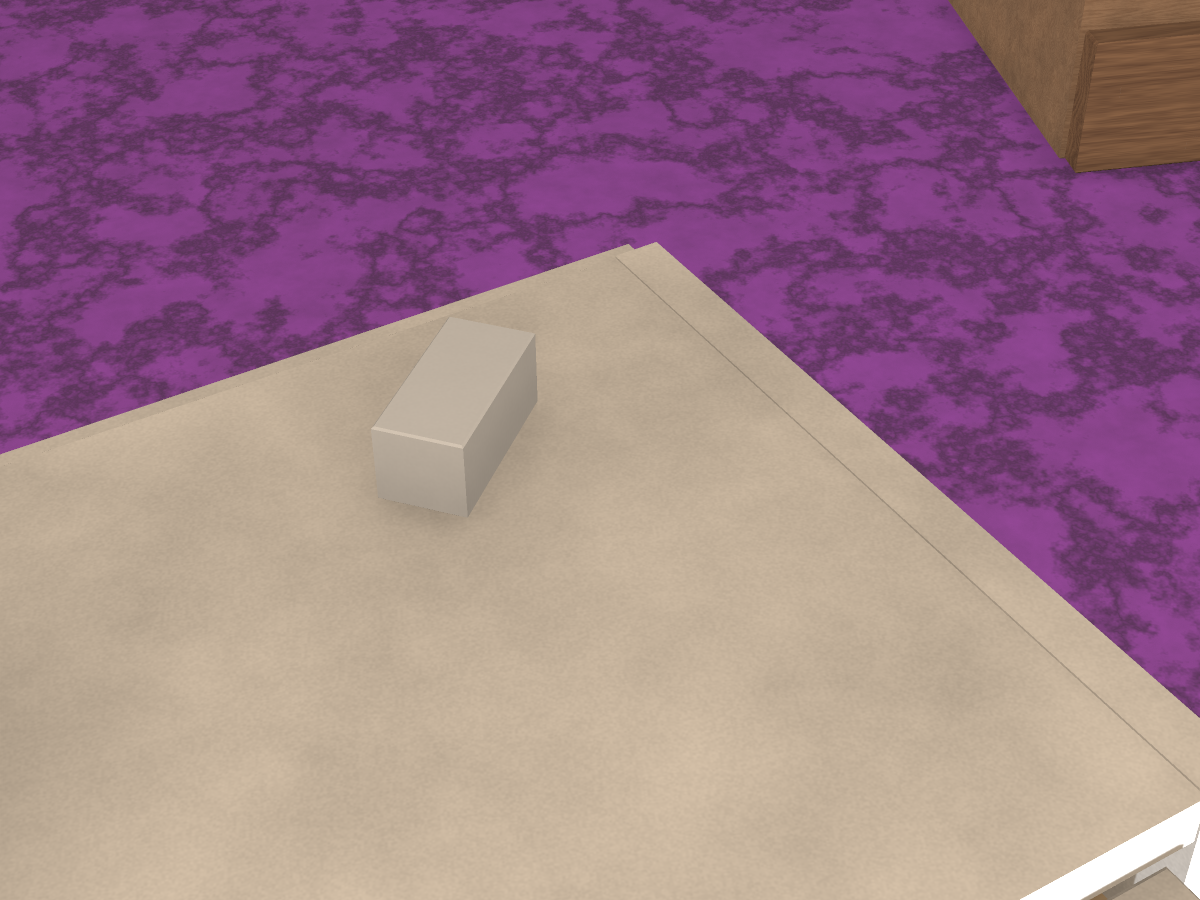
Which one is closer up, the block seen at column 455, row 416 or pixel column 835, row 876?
Pixel column 835, row 876
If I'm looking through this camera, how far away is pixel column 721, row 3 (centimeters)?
329.2 cm
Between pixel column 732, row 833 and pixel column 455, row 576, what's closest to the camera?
Pixel column 732, row 833
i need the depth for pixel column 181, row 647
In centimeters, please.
35.8 cm
